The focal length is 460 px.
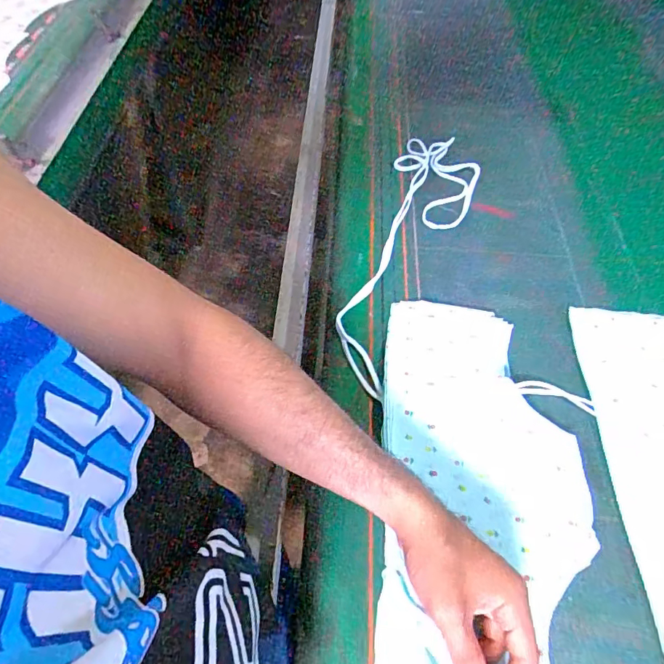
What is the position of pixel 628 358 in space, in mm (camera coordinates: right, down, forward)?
(364, 33, 559)

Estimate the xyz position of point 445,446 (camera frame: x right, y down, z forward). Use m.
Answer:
(0.119, 0.120, 0.477)

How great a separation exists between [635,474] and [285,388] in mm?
404

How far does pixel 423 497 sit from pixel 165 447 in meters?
0.22

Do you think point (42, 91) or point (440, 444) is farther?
point (42, 91)

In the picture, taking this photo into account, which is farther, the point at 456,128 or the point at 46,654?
the point at 456,128

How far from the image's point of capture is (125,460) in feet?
0.91

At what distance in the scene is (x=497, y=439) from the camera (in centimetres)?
48.5

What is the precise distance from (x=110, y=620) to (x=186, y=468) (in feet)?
0.54

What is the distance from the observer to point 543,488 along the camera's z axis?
0.46m

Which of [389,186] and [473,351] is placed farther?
[389,186]

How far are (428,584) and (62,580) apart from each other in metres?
0.24

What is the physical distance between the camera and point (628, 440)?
1.676 ft

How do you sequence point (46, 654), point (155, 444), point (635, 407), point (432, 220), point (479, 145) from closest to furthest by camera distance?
point (46, 654) → point (155, 444) → point (635, 407) → point (432, 220) → point (479, 145)

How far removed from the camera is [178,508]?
38.7cm

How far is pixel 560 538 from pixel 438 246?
0.41 metres

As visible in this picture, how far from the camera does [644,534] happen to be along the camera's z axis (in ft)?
1.52

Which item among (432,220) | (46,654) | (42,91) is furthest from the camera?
(42,91)

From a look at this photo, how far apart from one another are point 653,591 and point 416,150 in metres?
0.67

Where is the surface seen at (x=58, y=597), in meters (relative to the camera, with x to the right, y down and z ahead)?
(-0.128, 0.124, 0.213)

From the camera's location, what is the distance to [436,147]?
78.6cm

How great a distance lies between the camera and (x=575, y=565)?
0.42 metres

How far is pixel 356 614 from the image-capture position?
0.41 m
